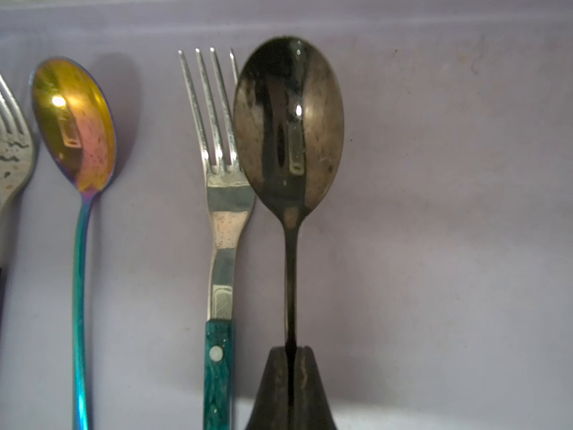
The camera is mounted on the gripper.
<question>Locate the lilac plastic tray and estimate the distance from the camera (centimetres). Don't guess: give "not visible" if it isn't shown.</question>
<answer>(475, 185), 9.9 centimeters</answer>
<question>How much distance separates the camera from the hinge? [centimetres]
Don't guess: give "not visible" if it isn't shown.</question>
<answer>not visible</answer>
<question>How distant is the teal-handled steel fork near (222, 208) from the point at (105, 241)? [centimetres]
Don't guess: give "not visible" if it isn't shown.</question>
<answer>6.1</answer>
